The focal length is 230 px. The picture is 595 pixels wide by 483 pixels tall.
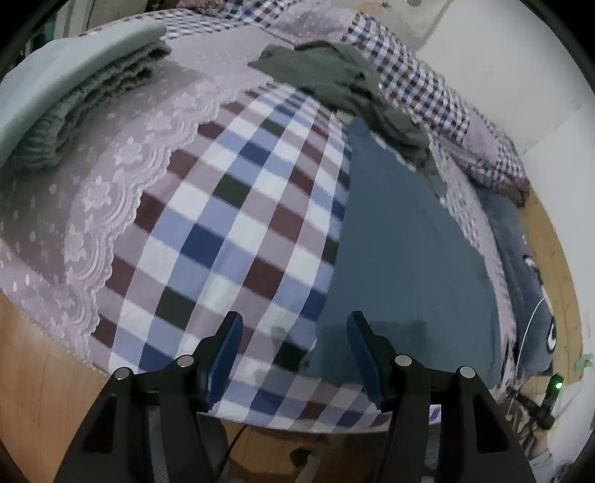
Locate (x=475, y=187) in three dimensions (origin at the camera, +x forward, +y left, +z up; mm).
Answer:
(881, -973, 368)

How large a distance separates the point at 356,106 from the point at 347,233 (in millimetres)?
265

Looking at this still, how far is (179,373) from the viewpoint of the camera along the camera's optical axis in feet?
0.208

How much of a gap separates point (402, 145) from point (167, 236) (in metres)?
0.437

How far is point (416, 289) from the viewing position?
20.8 cm

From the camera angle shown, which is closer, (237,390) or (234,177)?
(237,390)

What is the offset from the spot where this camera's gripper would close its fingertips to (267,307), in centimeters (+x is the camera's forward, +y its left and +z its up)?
(1.4, 1.6, 0.2)

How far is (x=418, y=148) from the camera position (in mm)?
369

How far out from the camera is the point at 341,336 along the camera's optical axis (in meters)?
0.157

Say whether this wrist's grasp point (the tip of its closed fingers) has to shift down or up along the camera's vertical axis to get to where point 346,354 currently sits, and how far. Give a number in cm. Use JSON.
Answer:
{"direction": "down", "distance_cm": 3.8}

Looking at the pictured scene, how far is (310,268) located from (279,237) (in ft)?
0.103

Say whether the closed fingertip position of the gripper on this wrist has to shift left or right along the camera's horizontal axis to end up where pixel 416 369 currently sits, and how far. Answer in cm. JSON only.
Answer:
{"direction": "right", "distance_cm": 4.5}

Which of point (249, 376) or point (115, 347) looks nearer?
point (115, 347)

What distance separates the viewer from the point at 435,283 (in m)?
0.230

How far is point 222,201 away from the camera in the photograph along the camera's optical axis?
14.6 centimetres

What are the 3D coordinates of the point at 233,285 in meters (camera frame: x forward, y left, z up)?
(0.137, 0.037, -0.018)

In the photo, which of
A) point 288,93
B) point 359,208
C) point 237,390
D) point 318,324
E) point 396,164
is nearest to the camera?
point 237,390

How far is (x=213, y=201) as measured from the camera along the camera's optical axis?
143mm

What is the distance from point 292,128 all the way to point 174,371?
0.747 feet

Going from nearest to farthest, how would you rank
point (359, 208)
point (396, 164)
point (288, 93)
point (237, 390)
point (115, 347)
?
1. point (115, 347)
2. point (237, 390)
3. point (359, 208)
4. point (288, 93)
5. point (396, 164)

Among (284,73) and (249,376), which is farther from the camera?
(284,73)

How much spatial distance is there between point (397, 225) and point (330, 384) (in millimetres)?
181

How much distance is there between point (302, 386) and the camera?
0.147m

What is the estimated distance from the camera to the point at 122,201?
4.38 inches

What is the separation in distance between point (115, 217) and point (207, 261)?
6.8 centimetres

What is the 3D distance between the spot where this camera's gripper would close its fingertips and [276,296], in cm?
2.2

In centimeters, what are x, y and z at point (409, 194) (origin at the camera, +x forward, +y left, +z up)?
(29.3, -16.9, 8.9)
